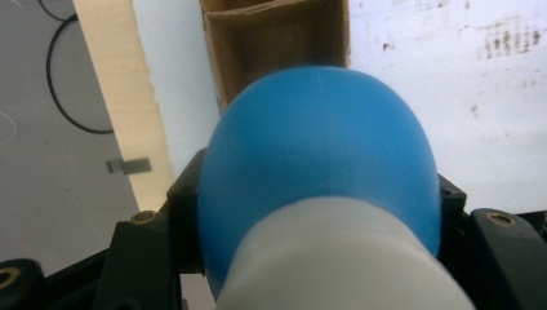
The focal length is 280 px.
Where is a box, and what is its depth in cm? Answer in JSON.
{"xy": [268, 36], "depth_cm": 33.9}
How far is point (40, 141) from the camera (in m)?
1.074
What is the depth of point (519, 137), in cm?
36.7
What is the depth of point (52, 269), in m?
1.230
